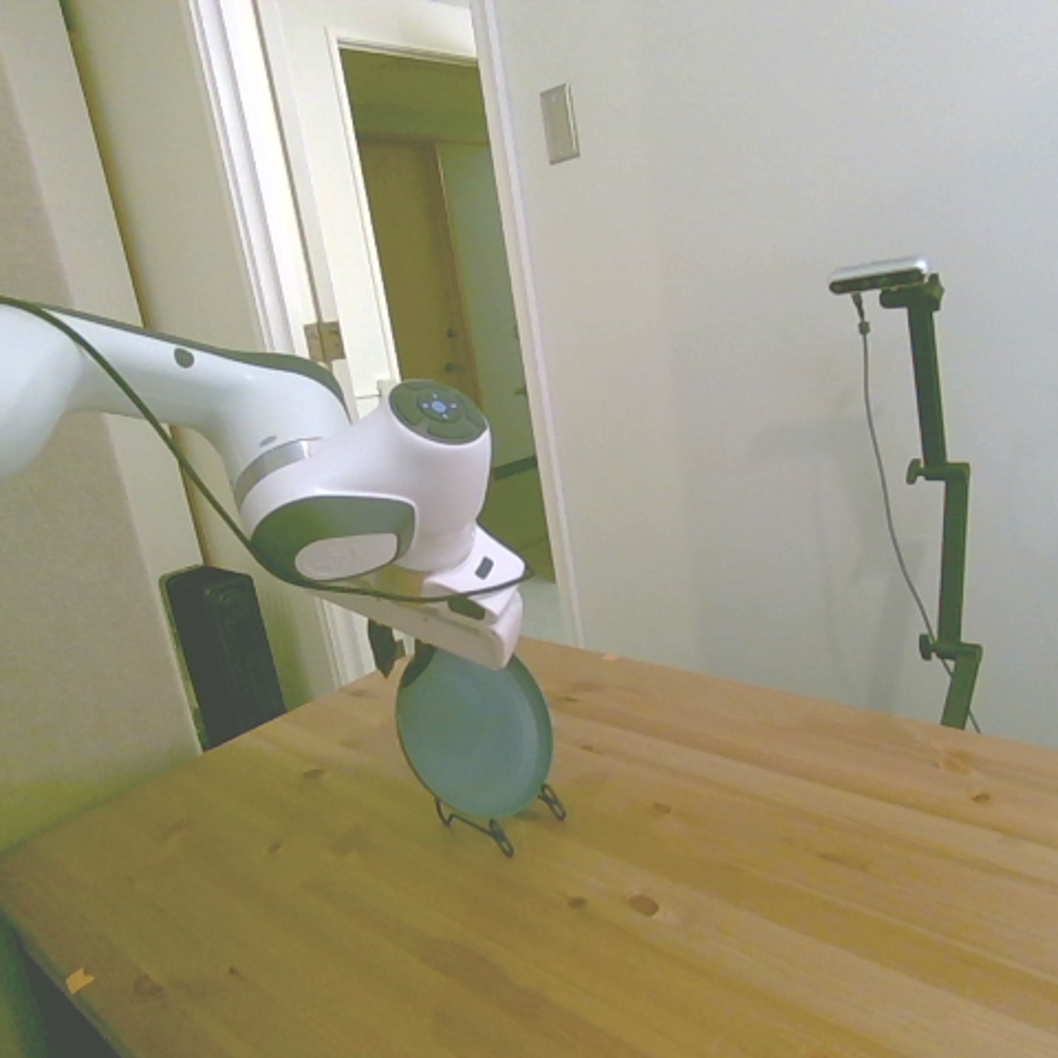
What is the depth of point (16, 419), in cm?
43.2
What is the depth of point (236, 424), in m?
0.61
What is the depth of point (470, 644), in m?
0.75
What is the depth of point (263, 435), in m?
0.59
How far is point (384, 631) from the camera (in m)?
0.79
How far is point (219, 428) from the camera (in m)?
0.62
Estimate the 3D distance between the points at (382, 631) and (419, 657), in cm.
4.2
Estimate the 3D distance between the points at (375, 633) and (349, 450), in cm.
26.4
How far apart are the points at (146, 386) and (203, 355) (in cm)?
4.4
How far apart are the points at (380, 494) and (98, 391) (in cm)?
18.2
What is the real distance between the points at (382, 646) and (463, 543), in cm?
19.0
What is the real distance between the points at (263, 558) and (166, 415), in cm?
12.2
